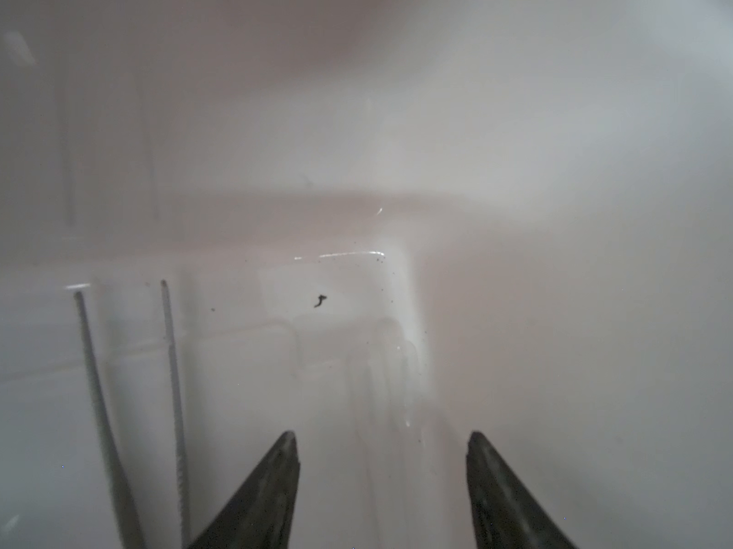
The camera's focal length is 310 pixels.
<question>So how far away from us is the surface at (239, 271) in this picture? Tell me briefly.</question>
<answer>The camera is separated from the surface at (239, 271) by 0.104 m.</answer>
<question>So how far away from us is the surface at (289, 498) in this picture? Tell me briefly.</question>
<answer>The camera is separated from the surface at (289, 498) by 0.086 m.</answer>
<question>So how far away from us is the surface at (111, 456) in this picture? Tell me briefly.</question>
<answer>The camera is separated from the surface at (111, 456) by 0.090 m.</answer>
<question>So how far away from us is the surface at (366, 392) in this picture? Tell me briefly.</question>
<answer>The camera is separated from the surface at (366, 392) by 0.121 m.</answer>
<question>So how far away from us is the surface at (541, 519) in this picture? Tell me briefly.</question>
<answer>The camera is separated from the surface at (541, 519) by 0.060 m.</answer>
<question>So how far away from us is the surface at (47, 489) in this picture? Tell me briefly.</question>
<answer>The camera is separated from the surface at (47, 489) by 0.085 m.</answer>
